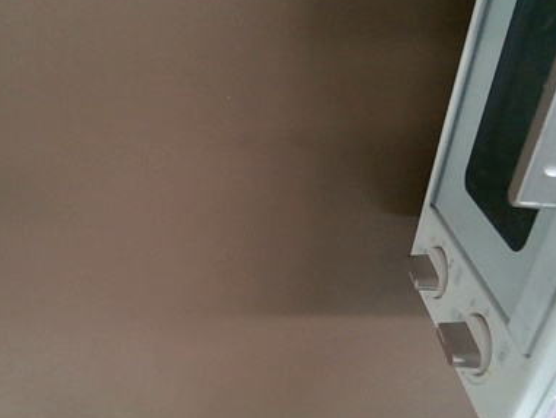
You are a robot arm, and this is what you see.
> I'm wondering how far the knobs at x=460, y=345 is from pixel x=241, y=399. Answer in inches.
11.5 inches
> Give me the range from the camera to the knobs at x=460, y=345. Answer in inches.
13.3 inches
> Distance of pixel x=460, y=138 relative to pixel x=264, y=196 (inches)?
5.9 inches
